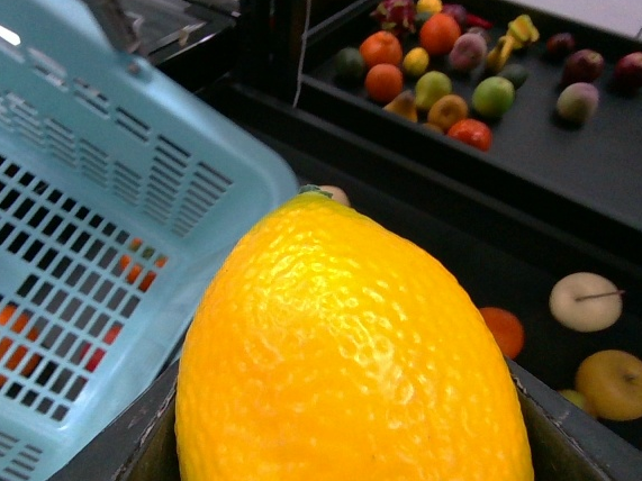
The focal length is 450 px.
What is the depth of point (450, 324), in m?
0.071
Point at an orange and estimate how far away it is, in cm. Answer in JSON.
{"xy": [347, 406], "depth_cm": 6.2}
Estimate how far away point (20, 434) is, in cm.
36.4
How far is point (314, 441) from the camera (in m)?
0.061
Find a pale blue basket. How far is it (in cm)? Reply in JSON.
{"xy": [81, 154], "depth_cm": 35.3}
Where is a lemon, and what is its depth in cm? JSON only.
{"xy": [415, 63], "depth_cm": 102.9}
